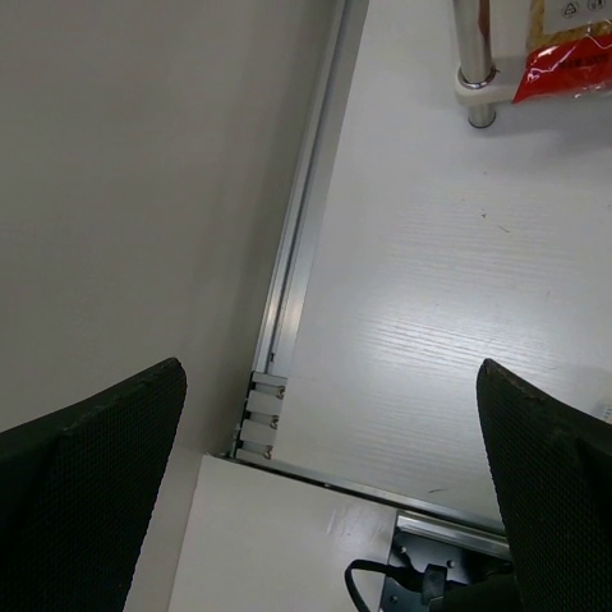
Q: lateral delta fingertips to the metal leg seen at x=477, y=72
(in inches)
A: 4.1 inches to the right.
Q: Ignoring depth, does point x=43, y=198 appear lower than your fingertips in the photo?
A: No.
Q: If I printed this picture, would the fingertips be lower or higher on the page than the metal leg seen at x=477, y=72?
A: Lower.
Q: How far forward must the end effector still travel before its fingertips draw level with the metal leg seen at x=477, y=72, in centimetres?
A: 30.9 centimetres.
